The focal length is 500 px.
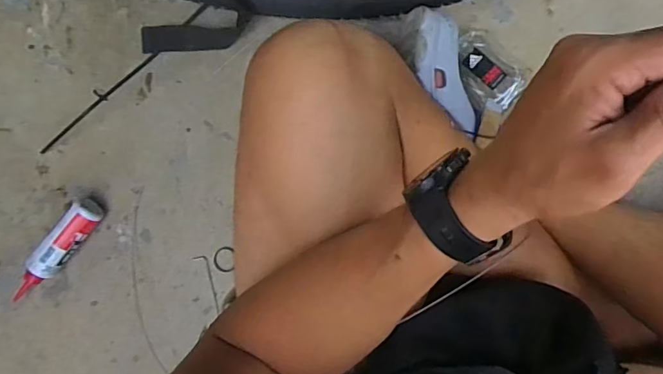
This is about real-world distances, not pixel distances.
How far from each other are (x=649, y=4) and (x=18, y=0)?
2.902 ft

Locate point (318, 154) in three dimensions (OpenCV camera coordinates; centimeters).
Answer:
(-1.0, -2.5, 39.0)

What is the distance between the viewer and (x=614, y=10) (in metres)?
0.593

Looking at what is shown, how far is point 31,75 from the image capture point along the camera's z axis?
0.745 metres

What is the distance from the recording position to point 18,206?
0.759m

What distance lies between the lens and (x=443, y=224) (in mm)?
291

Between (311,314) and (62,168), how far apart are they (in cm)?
56.1

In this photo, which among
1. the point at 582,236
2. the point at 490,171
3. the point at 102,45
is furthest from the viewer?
the point at 102,45

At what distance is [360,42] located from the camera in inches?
16.09

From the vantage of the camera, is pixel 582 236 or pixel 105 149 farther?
pixel 105 149

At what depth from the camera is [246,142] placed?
0.429 m

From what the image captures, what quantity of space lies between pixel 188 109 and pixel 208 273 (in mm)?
225

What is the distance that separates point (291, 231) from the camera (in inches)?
16.98

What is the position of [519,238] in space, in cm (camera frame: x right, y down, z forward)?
(18.0, 5.0, 48.1)

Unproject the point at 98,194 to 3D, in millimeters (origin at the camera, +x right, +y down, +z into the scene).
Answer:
(-334, 11, 726)

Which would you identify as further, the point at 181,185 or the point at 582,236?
the point at 181,185

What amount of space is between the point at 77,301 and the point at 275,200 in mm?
457

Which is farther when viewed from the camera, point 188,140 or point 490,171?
point 188,140

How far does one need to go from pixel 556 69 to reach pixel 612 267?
0.297 m

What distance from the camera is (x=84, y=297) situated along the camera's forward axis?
719 mm

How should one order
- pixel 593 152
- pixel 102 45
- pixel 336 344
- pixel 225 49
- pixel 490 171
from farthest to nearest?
pixel 102 45 > pixel 225 49 > pixel 336 344 > pixel 490 171 > pixel 593 152

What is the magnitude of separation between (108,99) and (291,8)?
281 mm

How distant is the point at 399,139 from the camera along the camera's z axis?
1.365ft
